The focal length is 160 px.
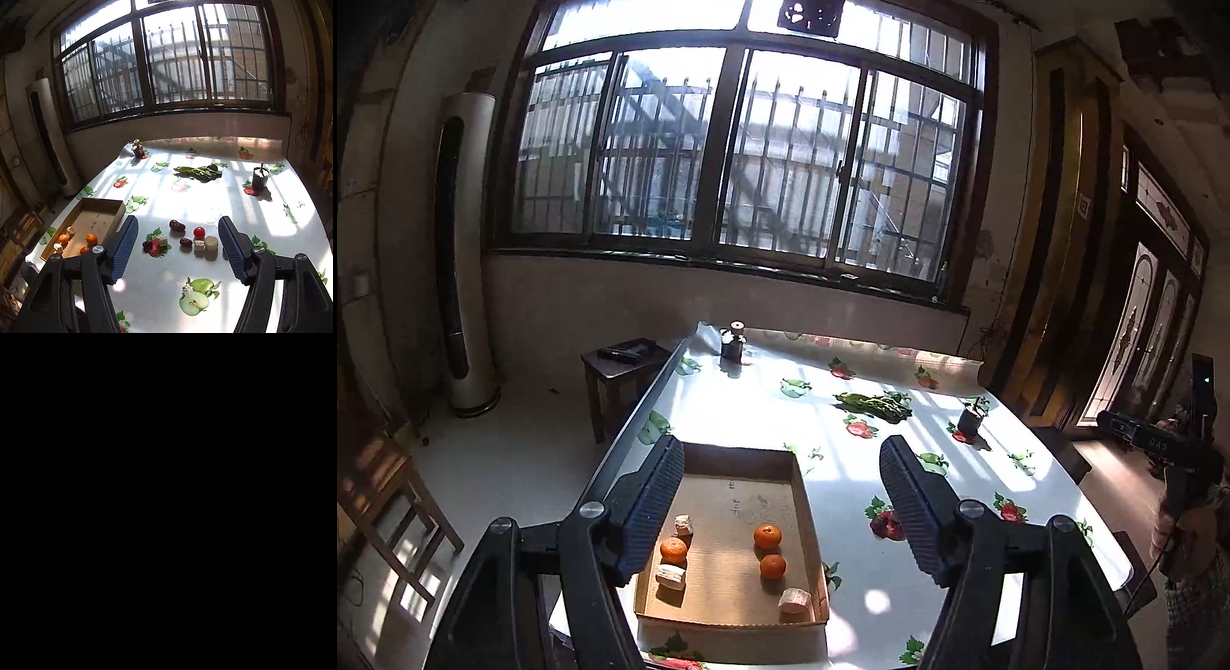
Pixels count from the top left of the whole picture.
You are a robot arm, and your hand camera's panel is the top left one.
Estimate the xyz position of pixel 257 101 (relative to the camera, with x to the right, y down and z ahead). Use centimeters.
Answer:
(80.8, -60.9, 118.0)

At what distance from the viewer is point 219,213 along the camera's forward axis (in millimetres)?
426

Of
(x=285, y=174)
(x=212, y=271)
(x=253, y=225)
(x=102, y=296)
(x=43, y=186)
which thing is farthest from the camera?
(x=43, y=186)

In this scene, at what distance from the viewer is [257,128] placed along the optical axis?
1.209 m

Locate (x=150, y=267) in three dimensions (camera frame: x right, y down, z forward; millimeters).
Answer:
(-41, 236, 314)

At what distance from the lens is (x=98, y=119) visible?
177.5 centimetres

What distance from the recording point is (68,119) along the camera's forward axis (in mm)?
1872

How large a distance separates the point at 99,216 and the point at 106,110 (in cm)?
159.5

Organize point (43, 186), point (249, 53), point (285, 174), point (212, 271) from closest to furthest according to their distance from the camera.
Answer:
point (212, 271)
point (285, 174)
point (249, 53)
point (43, 186)

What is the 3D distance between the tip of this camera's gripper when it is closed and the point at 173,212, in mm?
352

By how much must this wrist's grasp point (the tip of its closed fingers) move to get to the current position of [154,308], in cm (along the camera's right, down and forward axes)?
(-4.1, 24.0, 9.4)

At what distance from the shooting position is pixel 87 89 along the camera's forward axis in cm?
164.3

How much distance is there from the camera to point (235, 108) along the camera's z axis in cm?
120.9

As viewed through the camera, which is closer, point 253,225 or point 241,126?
point 253,225

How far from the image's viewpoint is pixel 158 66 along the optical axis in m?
1.334

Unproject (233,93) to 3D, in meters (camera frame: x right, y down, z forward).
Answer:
(0.603, -0.688, 1.248)

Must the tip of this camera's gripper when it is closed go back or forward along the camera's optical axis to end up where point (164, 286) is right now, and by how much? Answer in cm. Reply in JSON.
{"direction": "forward", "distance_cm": 13.9}

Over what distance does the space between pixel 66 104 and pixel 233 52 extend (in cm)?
215.7

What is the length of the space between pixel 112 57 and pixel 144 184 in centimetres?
158.6

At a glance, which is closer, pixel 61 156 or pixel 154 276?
pixel 154 276

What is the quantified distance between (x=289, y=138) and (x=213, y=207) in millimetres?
1277

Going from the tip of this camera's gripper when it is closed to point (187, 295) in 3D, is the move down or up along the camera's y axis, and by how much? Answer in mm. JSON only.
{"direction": "down", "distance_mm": 216}

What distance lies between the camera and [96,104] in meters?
1.723

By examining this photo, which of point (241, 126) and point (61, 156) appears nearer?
point (241, 126)

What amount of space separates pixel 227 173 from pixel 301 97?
1.201m

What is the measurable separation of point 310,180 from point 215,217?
1.384 meters

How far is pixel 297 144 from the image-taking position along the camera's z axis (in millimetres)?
1121
